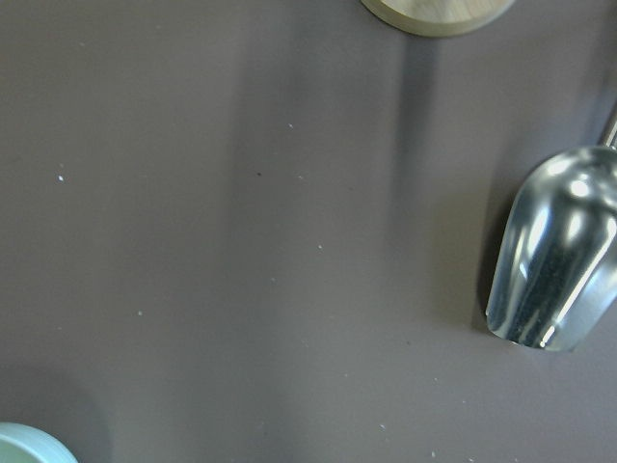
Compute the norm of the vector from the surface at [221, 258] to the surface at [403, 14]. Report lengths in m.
It comes to 0.226 m.
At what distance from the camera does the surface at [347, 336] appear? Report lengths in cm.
33.4 cm.
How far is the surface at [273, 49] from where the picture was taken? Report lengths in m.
I'd say 0.338 m.
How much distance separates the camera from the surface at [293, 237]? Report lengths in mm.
Somewhere near 335 mm.
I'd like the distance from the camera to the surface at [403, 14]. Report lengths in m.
0.329 m, roughly.
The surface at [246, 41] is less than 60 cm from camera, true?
Yes
